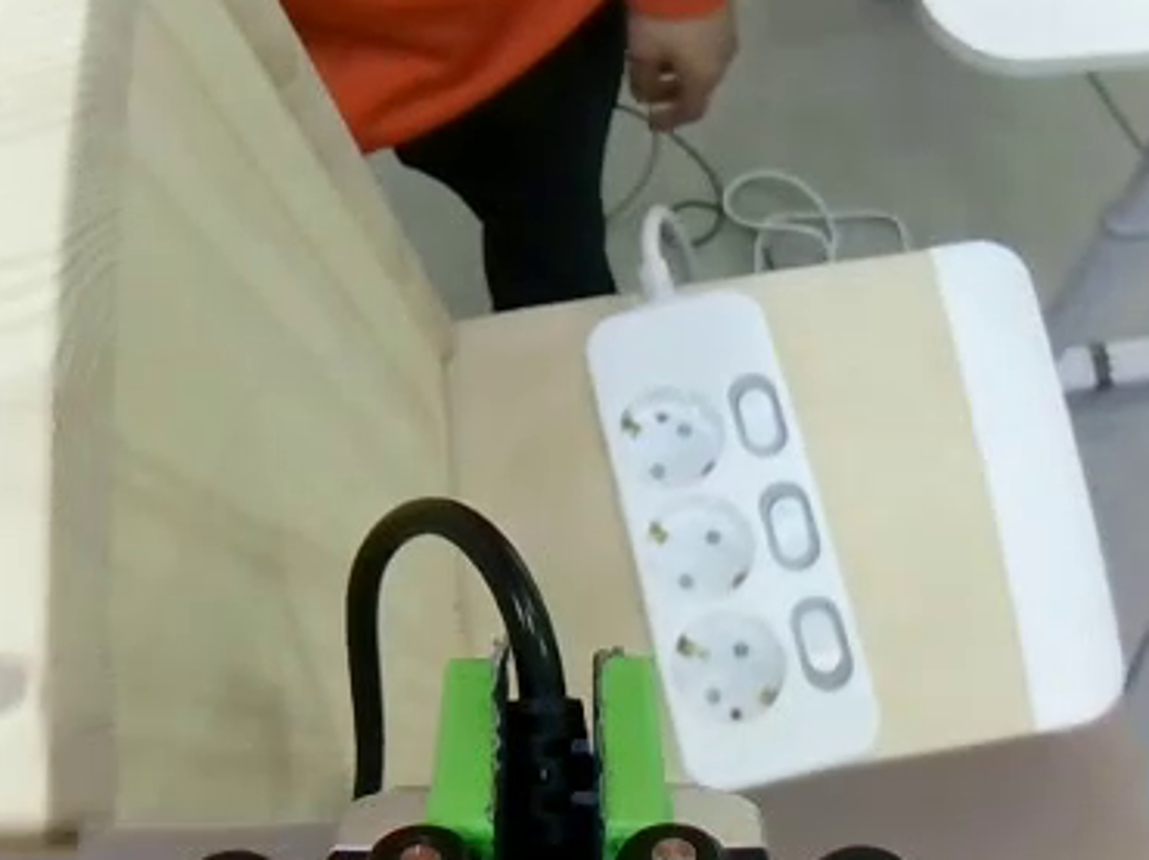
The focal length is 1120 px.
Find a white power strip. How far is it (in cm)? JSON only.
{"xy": [756, 638], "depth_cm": 36.7}
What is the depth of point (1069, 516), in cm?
39.8
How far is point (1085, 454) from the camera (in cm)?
132.2
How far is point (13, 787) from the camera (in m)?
0.134
